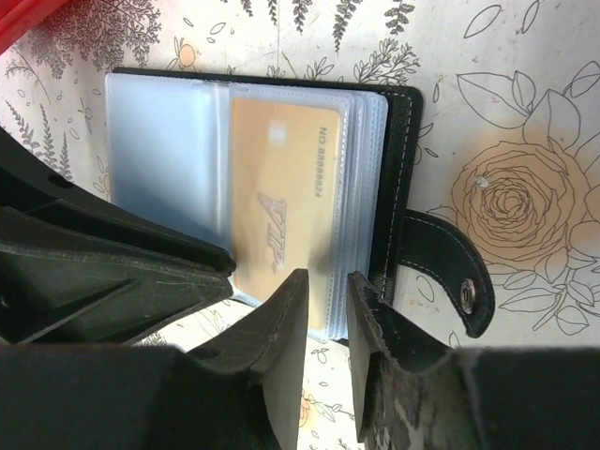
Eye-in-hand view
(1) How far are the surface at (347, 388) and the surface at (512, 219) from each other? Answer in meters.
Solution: About 0.102 m.
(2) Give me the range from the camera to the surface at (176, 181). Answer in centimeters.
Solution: About 18.9 cm from the camera.
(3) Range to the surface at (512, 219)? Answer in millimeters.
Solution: It's about 127 mm away.
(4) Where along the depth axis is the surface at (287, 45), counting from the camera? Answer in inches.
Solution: Approximately 6.3 in.
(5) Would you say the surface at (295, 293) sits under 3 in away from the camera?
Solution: no
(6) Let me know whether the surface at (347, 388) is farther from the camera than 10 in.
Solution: no
